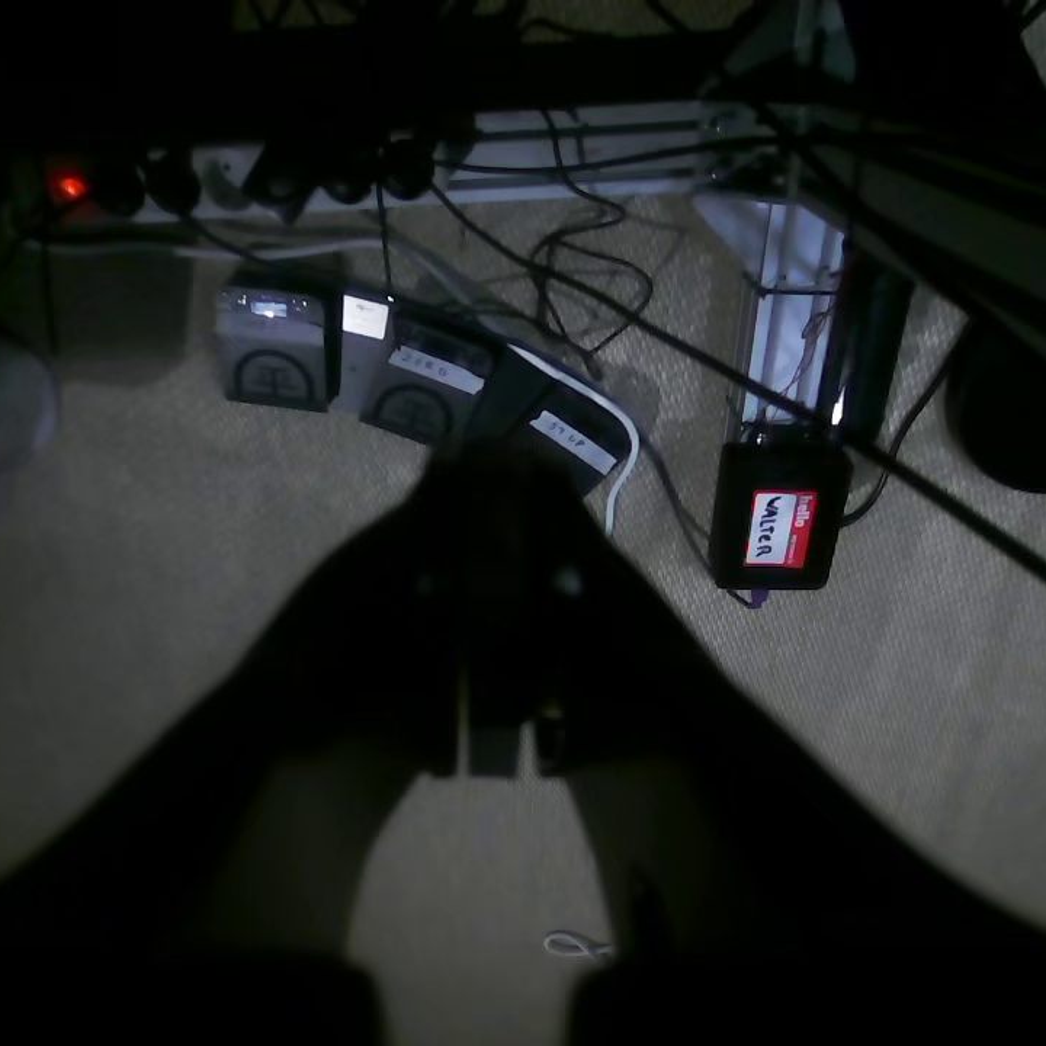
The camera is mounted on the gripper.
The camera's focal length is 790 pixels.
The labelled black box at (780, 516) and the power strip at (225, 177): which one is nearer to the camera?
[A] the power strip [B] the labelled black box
A
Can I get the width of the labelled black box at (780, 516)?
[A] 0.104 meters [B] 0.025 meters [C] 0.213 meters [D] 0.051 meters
A
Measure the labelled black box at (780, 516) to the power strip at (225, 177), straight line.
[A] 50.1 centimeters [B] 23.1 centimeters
A
